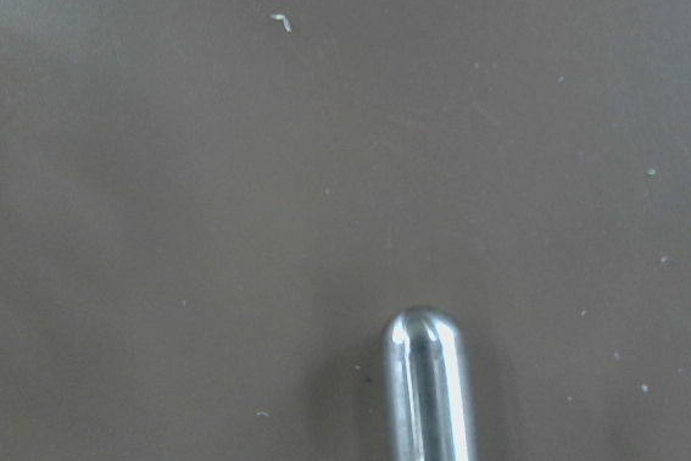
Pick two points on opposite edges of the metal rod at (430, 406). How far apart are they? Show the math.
Actual size ≈ 2.4 cm
Edges: (388, 410), (470, 403)
Size in the image = sqrt((470 - 388)^2 + (410 - 403)^2) = 82 px
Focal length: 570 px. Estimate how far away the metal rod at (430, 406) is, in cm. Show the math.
Depth = focal length * actual size / size in the image = 570 * 2.4 / 82 = 16.7 cm
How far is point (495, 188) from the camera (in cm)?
17.2
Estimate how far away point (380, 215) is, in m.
0.17
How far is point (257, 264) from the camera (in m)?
0.17
